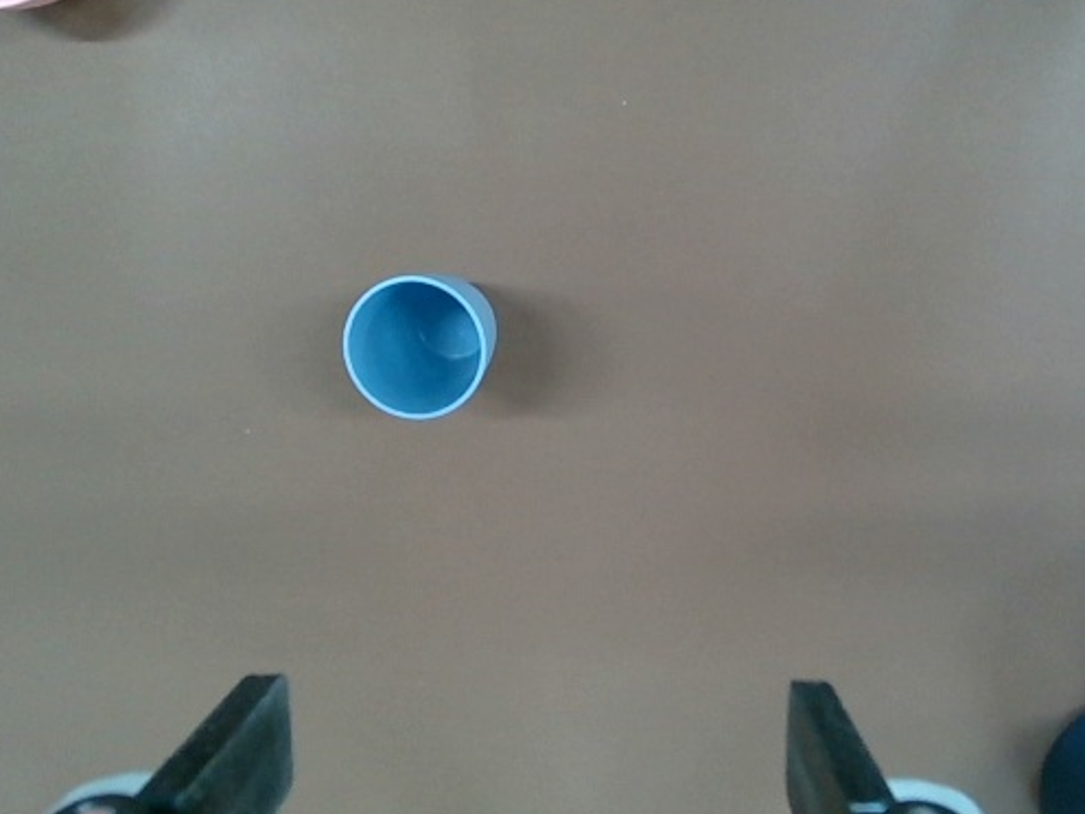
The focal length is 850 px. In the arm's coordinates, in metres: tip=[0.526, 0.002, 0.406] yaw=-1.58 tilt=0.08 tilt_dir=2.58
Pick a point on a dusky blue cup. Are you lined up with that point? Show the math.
Dusky blue cup: pixel (418, 333)
Going straight down, the gripper lands at: (607, 367)
Error right in the image ≈ -0.123 m
Error up in the image ≈ 0.025 m
Image right, in the arm's axes = (cos(yaw), sin(yaw)) = (cos(-1.58), sin(-1.58)) = (-0.009, -1.000)
Image up, in the arm's axes = (-sin(yaw), cos(yaw)) = (1.000, -0.009)
Move = error right · image right + error up · image up = -0.123 · (-0.009, -1.000) + 0.025 · (1.000, -0.009) = (0.026, 0.123) m
Target = tip + move = (0.526, 0.002) + (0.026, 0.123) = (0.552, 0.125) m
Length of the move = √(0.026² + 0.123²) = 0.126 m
Lined up (within 0.02 m)? 0.126 ≥ 0.02, so no
